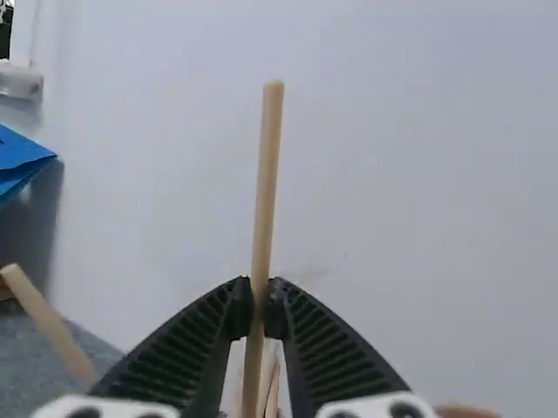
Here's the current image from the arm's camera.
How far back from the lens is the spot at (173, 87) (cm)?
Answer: 37.1 cm
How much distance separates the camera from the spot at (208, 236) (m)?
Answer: 0.375 m
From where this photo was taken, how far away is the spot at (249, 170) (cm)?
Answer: 35.1 cm
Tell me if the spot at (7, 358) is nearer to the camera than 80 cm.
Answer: Yes
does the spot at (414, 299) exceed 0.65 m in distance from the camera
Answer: No
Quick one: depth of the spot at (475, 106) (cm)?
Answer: 27.7 cm
